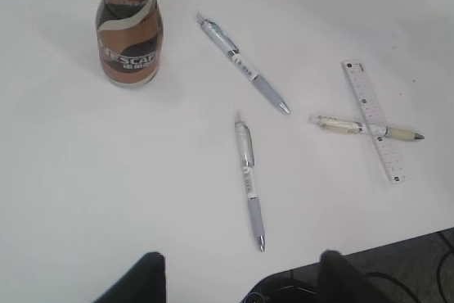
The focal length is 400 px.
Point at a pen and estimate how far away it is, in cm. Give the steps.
Location: (212, 29)
Opposite edges: (197, 14), (289, 113)
Apparent span = sqrt((289 - 197)**2 + (113 - 14)**2) = 135 px
Physical span ~ 15.1 cm
Distance from the camera = focal length * physical span / apparent span = 400 * 15.1 / 135 = 44.7 cm
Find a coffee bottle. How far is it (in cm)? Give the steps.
Location: (128, 24)
Opposite edges: (97, 38), (162, 38)
Apparent span = 162 - 97 = 65 px
Physical span ~ 5.4 cm
Distance from the camera = focal length * physical span / apparent span = 400 * 5.4 / 65 = 33.2 cm
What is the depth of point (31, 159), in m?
0.374
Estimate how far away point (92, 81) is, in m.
0.405
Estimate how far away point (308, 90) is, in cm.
47.0
